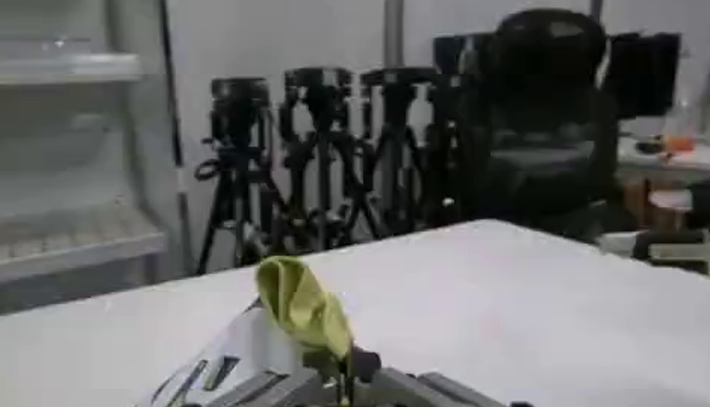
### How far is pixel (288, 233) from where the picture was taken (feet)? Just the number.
4.5

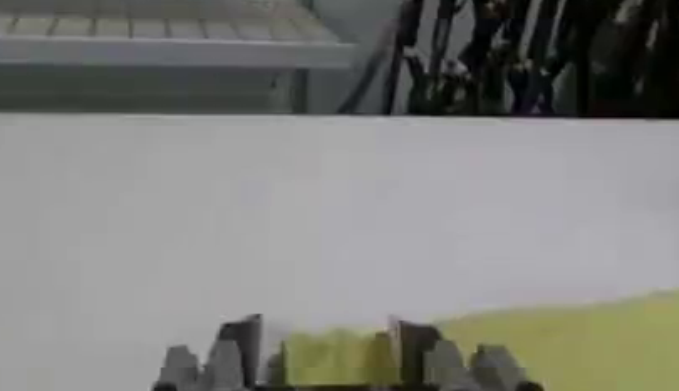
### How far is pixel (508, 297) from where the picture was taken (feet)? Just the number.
0.9

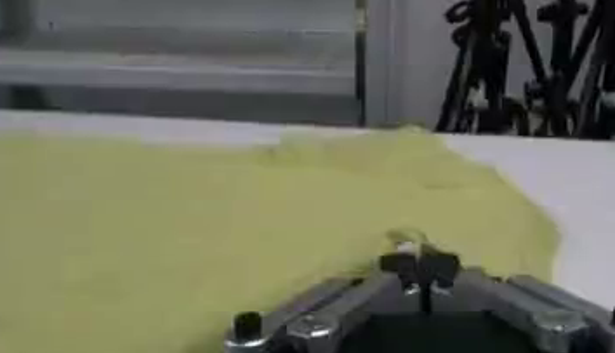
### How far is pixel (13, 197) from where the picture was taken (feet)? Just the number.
1.6

